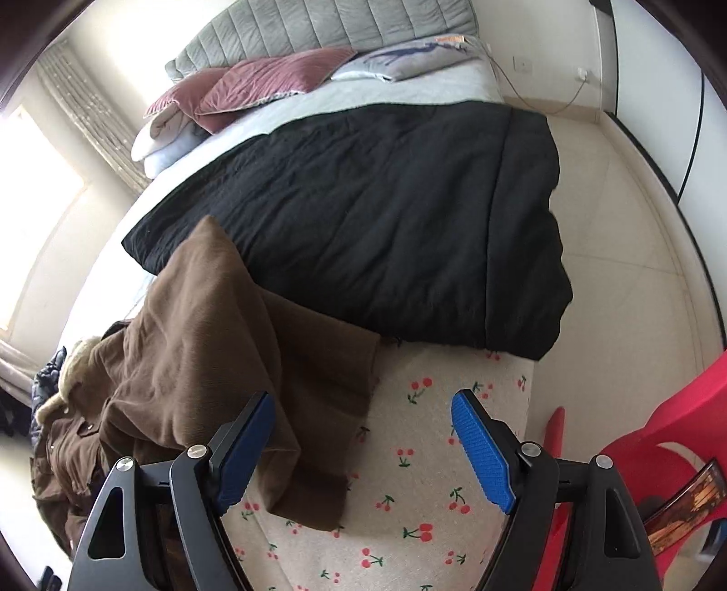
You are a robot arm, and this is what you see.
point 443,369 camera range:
17.7cm
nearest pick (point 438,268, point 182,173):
Point 438,268
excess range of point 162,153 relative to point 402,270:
90.1cm
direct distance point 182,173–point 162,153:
63.2cm
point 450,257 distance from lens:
15.9cm
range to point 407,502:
14.1cm
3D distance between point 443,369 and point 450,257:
7.2cm
